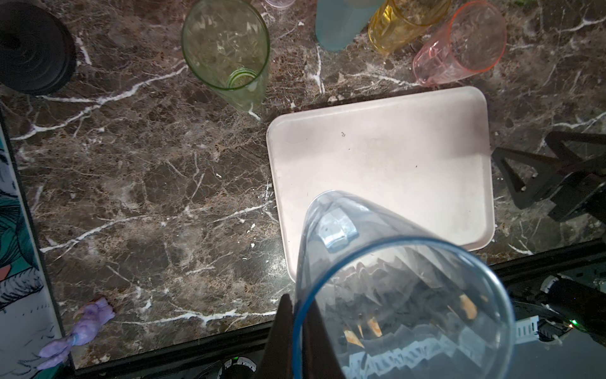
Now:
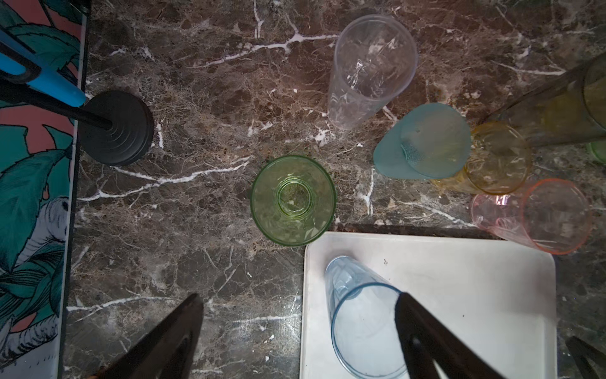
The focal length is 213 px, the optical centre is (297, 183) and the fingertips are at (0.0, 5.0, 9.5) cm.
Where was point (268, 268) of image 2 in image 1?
[236, 165]
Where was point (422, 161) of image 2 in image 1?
out of view
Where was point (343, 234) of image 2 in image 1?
[298, 114]
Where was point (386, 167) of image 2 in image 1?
[326, 32]
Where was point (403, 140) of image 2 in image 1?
out of view
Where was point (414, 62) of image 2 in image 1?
out of view
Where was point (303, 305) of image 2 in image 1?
[275, 191]
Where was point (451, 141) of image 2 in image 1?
out of view
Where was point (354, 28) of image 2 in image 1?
out of view
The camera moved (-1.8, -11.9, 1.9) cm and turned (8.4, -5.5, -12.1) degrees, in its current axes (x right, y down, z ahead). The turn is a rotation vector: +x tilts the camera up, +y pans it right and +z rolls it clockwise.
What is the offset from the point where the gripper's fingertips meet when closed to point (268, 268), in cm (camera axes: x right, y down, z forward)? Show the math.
Match in image 1: (236, 165)
Lens distortion: small, but non-square pixels can throw off triangulation
Estimated depth ≈ 33.7 cm
Right of the camera ≈ -4.6 cm
Down from the camera ≈ 12.6 cm
From the fingertips = (right, down, depth) − fingertips = (-4.6, 12.6, 33.7) − (0.0, 5.0, 9.5) = (-4.6, 7.6, 24.2) cm
Between the fingers? no
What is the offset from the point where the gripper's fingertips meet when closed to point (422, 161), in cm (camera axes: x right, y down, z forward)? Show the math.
Match in image 1: out of view, so can't triangulate
Estimated depth ≈ 23.1 cm
Right of the camera ≈ 13.5 cm
Down from the camera ≈ -2.2 cm
From the fingertips = (right, down, depth) − fingertips = (13.5, -2.2, 23.1) − (0.0, 5.0, 9.5) = (13.5, -7.2, 13.6) cm
Between the fingers? no
